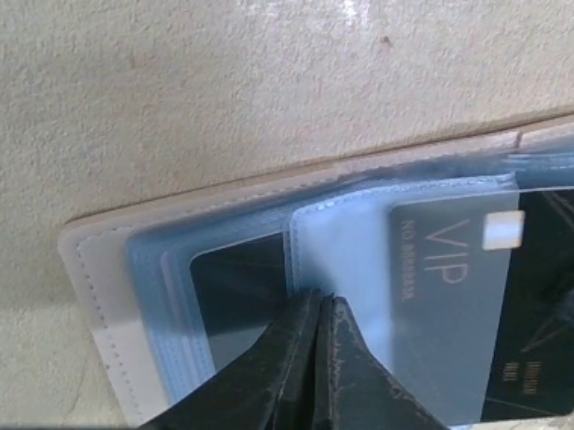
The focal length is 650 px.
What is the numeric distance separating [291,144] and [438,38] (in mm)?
37

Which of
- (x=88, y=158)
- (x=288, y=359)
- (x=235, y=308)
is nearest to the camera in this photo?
(x=288, y=359)

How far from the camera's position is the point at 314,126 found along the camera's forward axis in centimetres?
13.5

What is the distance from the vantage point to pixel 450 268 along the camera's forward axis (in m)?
0.15

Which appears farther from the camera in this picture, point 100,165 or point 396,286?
point 396,286

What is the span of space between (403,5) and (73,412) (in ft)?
0.41

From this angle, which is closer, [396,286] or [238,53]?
[238,53]

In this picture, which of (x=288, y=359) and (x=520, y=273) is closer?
(x=288, y=359)

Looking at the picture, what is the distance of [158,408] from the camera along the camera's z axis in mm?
173

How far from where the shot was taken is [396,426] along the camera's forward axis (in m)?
0.08

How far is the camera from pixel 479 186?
0.14 m

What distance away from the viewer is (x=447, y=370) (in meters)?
0.17

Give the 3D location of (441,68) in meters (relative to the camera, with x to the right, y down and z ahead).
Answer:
(0.033, -0.031, 0.133)

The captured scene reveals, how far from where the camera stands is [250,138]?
133 mm

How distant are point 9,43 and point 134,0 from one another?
0.070 feet

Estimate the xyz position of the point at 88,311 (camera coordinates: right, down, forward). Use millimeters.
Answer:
(-43, 21, 149)

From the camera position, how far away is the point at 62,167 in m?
0.13

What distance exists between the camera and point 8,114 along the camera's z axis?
0.12m

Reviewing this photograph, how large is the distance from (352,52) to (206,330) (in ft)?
0.23

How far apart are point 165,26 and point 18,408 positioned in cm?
10.1

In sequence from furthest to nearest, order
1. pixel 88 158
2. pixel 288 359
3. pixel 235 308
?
pixel 235 308 > pixel 88 158 > pixel 288 359

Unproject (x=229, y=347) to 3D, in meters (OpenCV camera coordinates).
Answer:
(-0.013, 0.031, 0.155)

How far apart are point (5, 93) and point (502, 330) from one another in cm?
12.4
